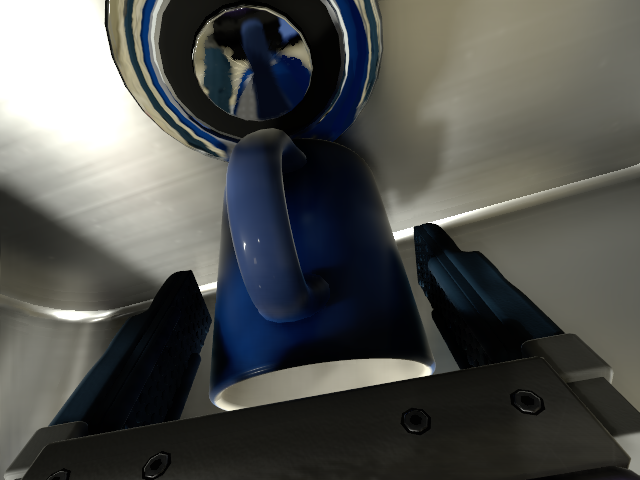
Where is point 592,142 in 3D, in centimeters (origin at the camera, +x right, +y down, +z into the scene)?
(13.7, -4.9, 17.5)

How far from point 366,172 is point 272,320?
3.26 inches

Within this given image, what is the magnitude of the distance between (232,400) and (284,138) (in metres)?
0.097

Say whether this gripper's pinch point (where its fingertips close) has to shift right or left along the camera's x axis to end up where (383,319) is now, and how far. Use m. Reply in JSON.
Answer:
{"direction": "right", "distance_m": 0.024}

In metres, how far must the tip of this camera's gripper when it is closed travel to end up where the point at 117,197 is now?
0.098

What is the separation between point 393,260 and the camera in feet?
0.411

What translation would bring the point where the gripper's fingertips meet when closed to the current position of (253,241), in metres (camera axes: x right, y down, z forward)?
(-0.010, -0.015, -0.073)

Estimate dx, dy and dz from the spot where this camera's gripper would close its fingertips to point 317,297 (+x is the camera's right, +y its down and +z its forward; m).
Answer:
(0.005, 0.000, -0.057)

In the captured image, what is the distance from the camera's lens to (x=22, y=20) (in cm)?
10.3

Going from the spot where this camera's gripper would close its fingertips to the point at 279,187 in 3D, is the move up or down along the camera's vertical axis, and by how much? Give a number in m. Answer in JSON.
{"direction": "up", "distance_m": 0.028}

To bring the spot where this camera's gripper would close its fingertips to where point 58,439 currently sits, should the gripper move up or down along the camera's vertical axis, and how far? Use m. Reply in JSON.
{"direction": "down", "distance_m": 0.029}

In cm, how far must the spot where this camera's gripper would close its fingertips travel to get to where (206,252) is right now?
8.6

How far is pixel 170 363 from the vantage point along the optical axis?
11.6cm

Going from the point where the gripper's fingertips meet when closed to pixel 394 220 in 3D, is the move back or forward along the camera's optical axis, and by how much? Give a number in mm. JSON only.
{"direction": "forward", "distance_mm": 55}

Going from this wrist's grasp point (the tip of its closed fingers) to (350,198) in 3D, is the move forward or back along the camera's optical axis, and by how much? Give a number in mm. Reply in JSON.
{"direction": "back", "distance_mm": 22}

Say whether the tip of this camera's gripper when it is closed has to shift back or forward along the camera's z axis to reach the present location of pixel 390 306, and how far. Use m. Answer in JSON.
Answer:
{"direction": "back", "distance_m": 0.045}

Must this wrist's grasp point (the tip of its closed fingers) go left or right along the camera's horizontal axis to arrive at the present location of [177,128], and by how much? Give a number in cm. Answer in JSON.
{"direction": "left", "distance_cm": 5.1}

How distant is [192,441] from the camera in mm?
60

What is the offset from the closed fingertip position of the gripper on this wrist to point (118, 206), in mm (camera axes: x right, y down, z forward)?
(-93, -32, 18)

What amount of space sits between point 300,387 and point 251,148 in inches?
4.49
